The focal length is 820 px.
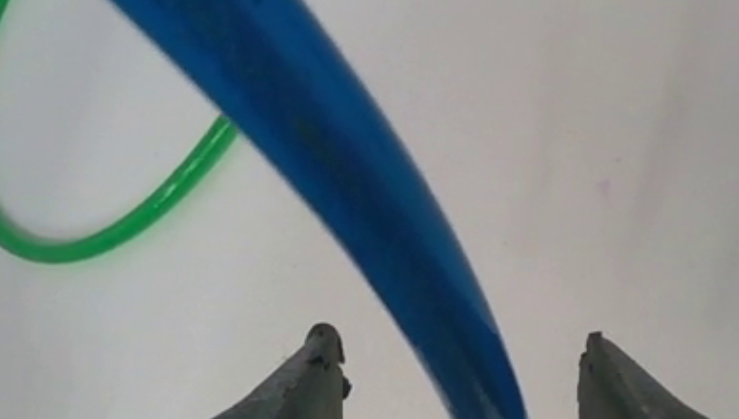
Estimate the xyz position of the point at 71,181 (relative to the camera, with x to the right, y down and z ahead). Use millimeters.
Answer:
(-178, -16, 526)

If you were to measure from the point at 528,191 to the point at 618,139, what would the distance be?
0.133 ft

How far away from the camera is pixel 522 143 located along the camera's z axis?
0.328 metres

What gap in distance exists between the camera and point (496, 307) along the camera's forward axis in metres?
0.317

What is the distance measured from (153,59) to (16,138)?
13.9 cm

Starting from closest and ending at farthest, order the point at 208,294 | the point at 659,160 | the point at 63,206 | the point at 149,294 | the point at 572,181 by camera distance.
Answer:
the point at 659,160 → the point at 572,181 → the point at 208,294 → the point at 149,294 → the point at 63,206

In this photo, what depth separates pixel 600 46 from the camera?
317 mm

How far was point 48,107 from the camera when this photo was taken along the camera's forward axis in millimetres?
568

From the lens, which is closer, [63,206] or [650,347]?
[650,347]

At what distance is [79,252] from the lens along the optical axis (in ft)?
1.629

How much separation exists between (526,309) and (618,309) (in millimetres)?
37

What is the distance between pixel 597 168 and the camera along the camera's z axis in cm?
30.5

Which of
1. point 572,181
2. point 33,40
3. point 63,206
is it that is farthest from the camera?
point 33,40

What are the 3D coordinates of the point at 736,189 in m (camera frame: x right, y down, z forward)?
(0.126, -0.007, 0.268)

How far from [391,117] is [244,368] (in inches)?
5.37

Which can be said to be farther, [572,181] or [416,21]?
[416,21]

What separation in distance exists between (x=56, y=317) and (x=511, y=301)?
302 millimetres

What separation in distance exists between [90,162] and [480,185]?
281 mm

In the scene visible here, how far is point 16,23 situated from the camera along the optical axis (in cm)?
62.6

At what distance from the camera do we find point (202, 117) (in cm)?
46.2

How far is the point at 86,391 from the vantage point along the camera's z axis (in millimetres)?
464

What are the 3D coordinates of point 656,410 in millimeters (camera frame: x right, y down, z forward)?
(37, 26, 101)

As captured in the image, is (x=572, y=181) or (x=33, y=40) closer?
(x=572, y=181)
